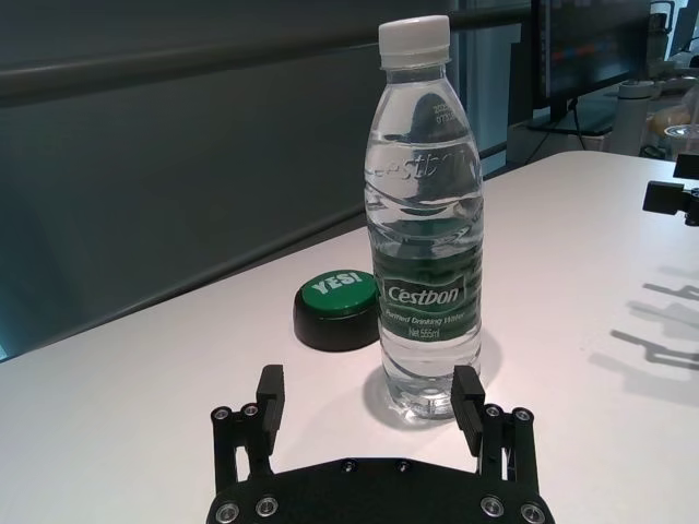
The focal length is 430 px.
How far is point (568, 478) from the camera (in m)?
0.23
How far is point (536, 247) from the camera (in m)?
0.46
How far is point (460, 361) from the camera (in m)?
0.25
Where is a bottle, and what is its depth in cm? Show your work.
Pixel: (426, 251)
Opposite edges: (367, 223), (482, 215)
Apparent span = √((482 - 367)² + (223 - 215)²) = 115 px
Actual span ≈ 5.9 cm
Depth = focal length × actual span / apparent span = 430 × 5.9 / 115 = 22.1 cm
